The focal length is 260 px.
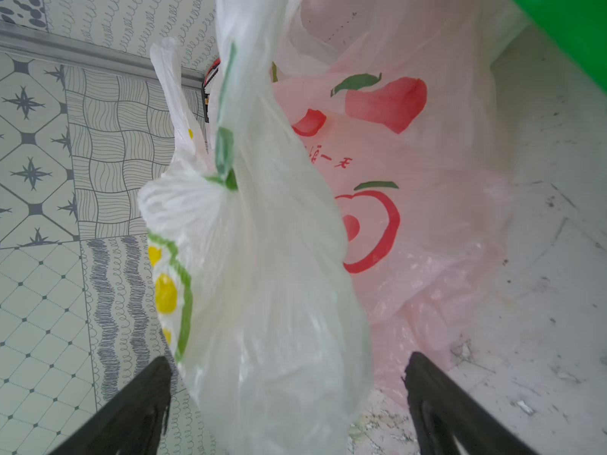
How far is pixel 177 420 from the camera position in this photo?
0.584 meters

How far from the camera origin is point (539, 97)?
181mm

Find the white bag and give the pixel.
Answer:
[259,275]

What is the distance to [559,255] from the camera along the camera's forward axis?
184 mm

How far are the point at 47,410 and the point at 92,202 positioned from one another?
35.5 centimetres

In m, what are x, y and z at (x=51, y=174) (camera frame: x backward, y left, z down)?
(-0.428, 0.460, -0.090)

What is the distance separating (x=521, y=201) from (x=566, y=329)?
0.084 m

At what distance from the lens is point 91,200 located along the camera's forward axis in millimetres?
468

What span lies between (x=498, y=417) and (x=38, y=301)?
2.144ft

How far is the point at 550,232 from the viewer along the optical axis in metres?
0.185

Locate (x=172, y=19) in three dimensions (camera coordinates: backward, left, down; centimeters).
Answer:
(-41.8, 22.7, -33.4)

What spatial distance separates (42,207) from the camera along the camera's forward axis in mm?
420

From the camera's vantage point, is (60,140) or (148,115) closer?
(60,140)

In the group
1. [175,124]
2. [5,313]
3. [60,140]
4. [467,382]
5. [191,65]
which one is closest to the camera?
[175,124]

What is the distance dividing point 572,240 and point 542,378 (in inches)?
3.72

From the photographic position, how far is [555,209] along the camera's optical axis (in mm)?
182

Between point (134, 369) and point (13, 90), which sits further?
point (134, 369)

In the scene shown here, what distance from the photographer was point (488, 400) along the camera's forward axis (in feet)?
0.730
